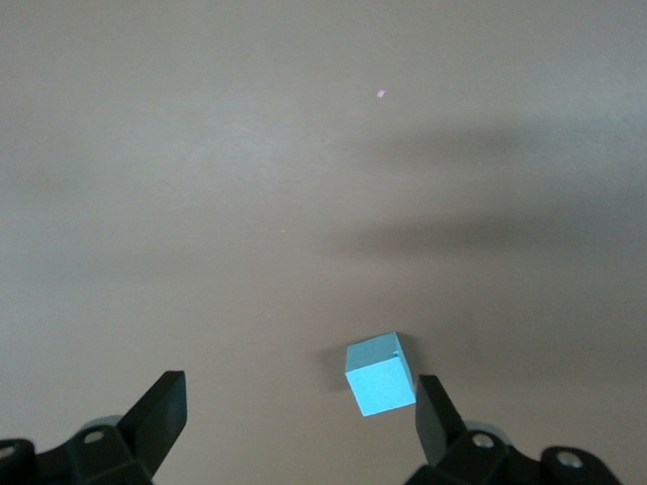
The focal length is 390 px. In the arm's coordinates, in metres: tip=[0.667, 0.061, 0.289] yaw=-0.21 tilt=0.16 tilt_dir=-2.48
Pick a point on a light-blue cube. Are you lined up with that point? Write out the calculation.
Light-blue cube: pixel (378, 374)
Spot straight below the gripper: (344, 246)
Offset right in the picture ≈ 0.039 m
Offset up in the picture ≈ -0.129 m
Picture right, in the arm's axes = (cos(yaw), sin(yaw)) = (cos(-0.21), sin(-0.21)) = (0.978, -0.208)
Picture up, in the arm's axes = (-sin(yaw), cos(yaw)) = (0.208, 0.978)
Move = offset right · picture right + offset up · picture up = 0.039 · (0.978, -0.208) + (-0.129) · (0.208, 0.978) = (0.011, -0.134) m
Goal = tip + move = (0.667, 0.061) + (0.011, -0.134) = (0.678, -0.073) m
Distance to move = √(0.011² + (-0.134)²) = 0.134 m
Lined up (within 0.02 m)? 0.134 ≥ 0.02, so no
